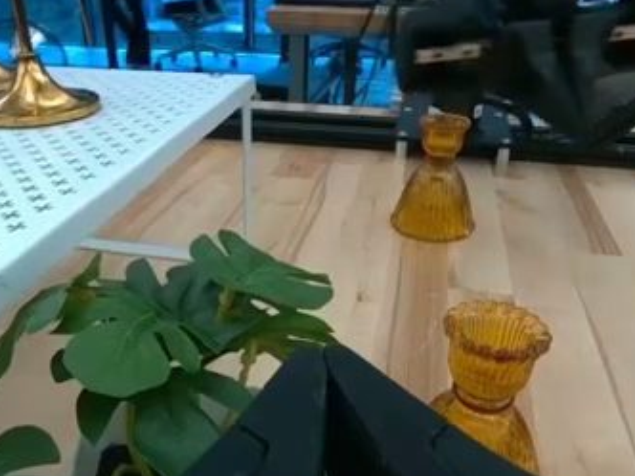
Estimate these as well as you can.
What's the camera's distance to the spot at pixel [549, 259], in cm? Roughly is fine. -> approximately 50 cm
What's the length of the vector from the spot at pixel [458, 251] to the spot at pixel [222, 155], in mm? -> approximately 312 mm
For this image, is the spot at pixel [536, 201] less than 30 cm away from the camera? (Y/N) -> N
